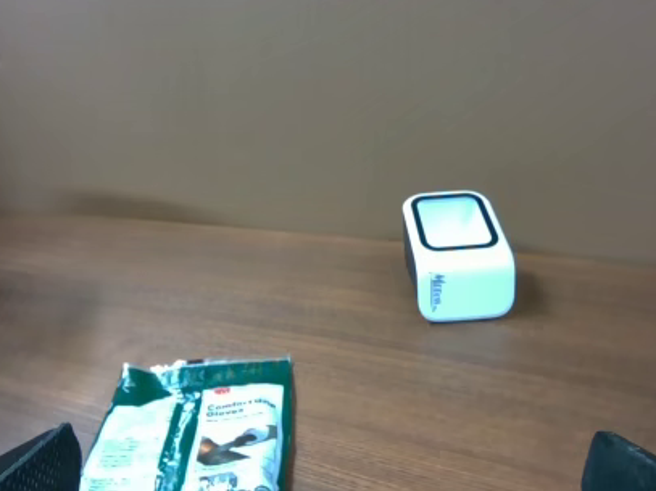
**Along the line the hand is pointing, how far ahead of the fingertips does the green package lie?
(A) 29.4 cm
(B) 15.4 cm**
(B)

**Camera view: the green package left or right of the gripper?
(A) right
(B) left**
(B)

